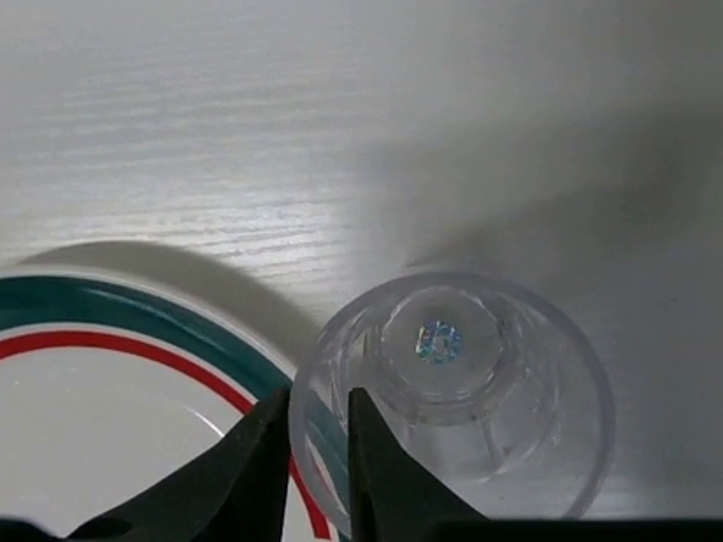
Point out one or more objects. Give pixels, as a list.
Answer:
- upright clear cup [462, 397]

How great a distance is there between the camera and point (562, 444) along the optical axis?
0.666 feet

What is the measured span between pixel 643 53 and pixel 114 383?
17.9cm

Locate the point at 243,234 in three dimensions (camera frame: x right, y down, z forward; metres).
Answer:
(-0.035, -0.011, 0.202)

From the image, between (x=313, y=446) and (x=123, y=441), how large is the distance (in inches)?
2.48

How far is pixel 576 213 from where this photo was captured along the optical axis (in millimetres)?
193

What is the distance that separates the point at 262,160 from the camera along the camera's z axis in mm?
198

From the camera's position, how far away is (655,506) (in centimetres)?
20.5

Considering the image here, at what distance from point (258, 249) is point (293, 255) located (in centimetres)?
1.1

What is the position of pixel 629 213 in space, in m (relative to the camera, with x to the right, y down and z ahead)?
(0.073, -0.016, 0.192)

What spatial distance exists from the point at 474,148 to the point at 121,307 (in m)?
0.111

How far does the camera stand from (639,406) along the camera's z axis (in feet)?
0.657

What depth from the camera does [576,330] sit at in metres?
0.198

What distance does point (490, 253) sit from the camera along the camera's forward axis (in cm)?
19.6

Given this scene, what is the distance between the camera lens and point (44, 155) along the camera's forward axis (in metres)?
0.204
